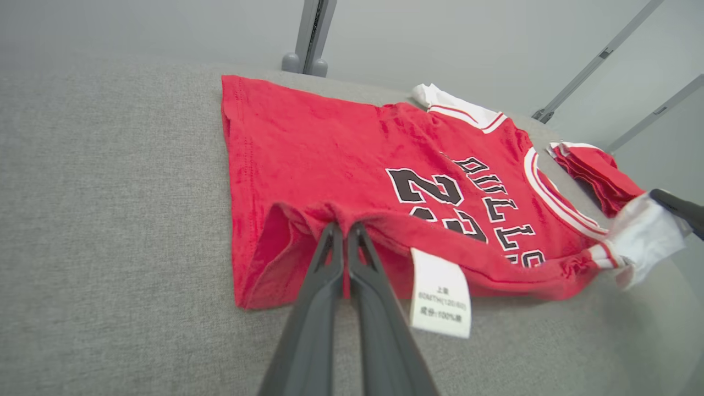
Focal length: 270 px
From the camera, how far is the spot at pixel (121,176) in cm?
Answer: around 17.8 cm
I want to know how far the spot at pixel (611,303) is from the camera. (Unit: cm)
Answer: around 28.4 cm
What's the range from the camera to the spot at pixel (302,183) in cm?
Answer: around 21.8 cm
